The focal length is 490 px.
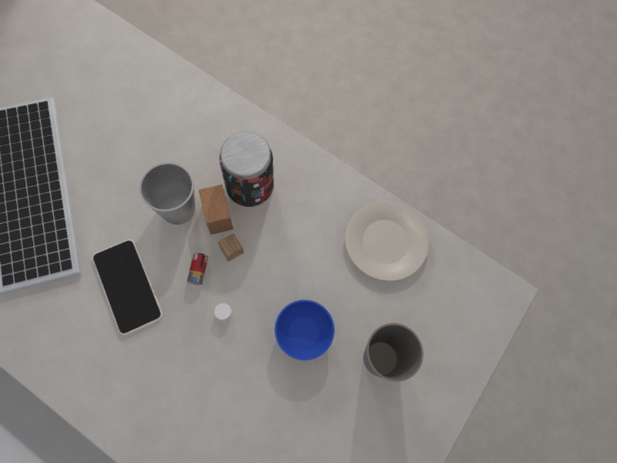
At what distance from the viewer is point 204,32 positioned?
6.256 feet

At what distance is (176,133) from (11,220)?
322 millimetres

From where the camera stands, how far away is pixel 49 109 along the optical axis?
0.93m

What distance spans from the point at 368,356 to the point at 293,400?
164 millimetres

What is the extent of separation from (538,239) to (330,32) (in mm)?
1102

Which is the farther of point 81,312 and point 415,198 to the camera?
point 415,198

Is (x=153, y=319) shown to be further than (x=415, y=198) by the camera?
No

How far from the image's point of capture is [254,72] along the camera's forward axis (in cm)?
185.8

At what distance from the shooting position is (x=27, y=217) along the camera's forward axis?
85.5 cm

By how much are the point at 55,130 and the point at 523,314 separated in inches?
35.78

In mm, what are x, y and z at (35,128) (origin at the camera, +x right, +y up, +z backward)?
(-506, 190, -913)

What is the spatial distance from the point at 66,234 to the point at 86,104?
27.1 centimetres

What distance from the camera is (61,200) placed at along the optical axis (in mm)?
869

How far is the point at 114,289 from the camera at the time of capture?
831 mm

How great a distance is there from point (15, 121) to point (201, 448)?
2.218 feet

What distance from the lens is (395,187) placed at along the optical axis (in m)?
1.73

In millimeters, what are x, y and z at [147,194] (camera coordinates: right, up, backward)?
(-268, 62, -823)

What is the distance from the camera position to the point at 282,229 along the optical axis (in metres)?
0.89

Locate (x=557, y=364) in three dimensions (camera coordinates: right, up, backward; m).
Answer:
(0.787, -0.420, -1.557)

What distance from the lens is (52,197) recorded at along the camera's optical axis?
870 mm
